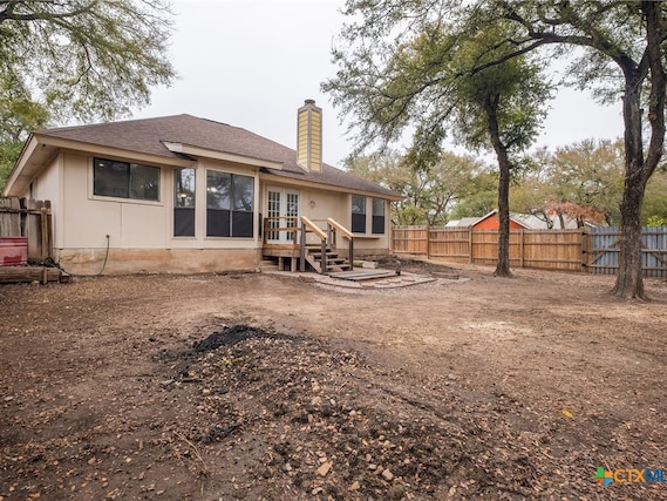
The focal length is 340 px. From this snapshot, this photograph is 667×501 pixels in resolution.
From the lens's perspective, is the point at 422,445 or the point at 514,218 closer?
the point at 422,445

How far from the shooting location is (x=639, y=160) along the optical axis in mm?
7613

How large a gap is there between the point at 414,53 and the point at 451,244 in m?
11.6

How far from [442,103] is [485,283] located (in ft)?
18.8

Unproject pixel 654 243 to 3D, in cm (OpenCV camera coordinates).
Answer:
(1105, -24, 1241)

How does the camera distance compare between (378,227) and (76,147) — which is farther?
(378,227)

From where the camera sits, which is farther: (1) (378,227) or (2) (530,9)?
(1) (378,227)

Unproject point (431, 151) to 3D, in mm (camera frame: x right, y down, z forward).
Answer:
(3317, -3348, 11861)

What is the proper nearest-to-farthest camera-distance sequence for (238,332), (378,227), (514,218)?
(238,332) < (378,227) < (514,218)

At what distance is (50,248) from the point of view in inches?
308

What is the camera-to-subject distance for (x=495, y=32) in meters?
8.55

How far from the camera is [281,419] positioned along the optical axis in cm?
208

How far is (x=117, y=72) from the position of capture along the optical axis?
871cm

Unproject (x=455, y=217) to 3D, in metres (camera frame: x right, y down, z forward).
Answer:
(13.82, -3.75, 39.99)

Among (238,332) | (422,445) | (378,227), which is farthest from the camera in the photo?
(378,227)

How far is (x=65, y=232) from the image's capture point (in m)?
7.46

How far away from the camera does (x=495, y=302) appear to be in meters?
6.84

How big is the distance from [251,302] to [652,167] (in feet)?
27.9

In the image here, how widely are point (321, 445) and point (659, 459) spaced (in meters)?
1.86

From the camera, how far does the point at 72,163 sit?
7610mm

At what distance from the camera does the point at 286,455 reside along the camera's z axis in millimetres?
1792

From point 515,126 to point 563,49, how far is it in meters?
3.05

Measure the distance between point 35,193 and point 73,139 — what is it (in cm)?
510
